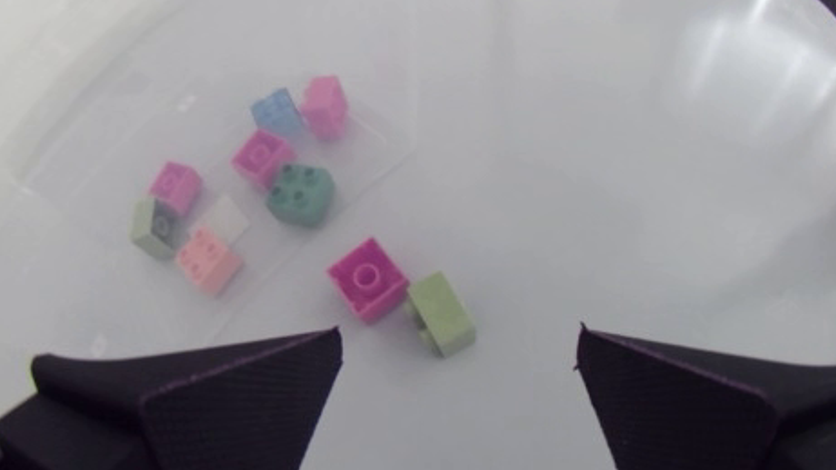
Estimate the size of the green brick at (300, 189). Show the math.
Physical span ≈ 3.6 cm
Edges: (294, 224), (306, 165)
Span in pixels = √((306 - 294)² + (224 - 165)²) = 60 px
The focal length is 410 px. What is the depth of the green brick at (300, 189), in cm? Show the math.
Distance = focal length × physical span / span in pixels = 410 × 3.6 / 60 = 24.6 cm
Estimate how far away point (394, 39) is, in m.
0.323
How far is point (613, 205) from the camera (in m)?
0.236
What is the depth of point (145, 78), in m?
0.351
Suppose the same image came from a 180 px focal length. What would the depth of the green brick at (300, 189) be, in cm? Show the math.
Distance = focal length × physical span / span in pixels = 180 × 3.6 / 60 = 10.8 cm
